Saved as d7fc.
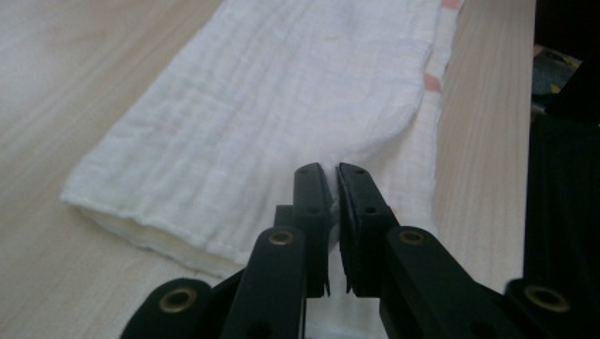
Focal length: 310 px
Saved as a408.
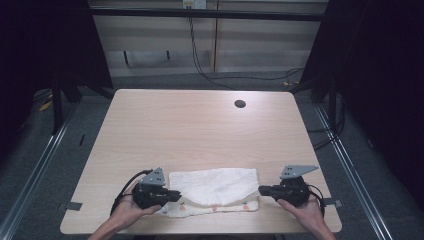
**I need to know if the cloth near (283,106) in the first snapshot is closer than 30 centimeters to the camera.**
Yes

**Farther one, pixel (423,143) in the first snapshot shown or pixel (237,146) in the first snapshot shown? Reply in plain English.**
In terms of distance to the camera, between pixel (423,143) in the first snapshot shown and pixel (237,146) in the first snapshot shown the larger belongs to pixel (423,143) in the first snapshot shown.

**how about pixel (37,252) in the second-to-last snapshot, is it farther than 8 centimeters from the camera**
Yes

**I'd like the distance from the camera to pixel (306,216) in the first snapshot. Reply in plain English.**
Relative to the camera, pixel (306,216) in the first snapshot sits at a depth of 7.5 centimeters.

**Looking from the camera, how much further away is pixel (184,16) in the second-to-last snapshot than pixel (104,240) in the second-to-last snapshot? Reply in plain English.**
With pixel (104,240) in the second-to-last snapshot set to zero depth, pixel (184,16) in the second-to-last snapshot sits at 6.5 centimeters.

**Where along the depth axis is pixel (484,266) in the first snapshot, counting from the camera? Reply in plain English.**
Pixel (484,266) in the first snapshot has a depth from the camera of 13.8 centimeters.

